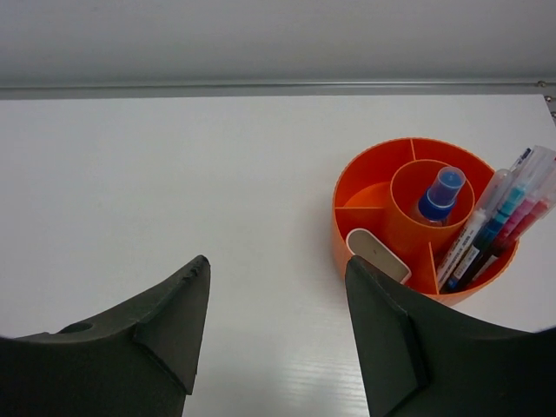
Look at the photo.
- Determine the distance from the orange tub at (x=347, y=230) to the pens at (x=486, y=230).
- 10.9 centimeters
- Determine the distance from the blue-capped bottle at (x=441, y=193) to the metal rail at (x=261, y=89).
- 36.1 centimeters
- Determine the distance from the surface at (x=28, y=251) to the surface at (x=14, y=283).
- 3.8 centimeters
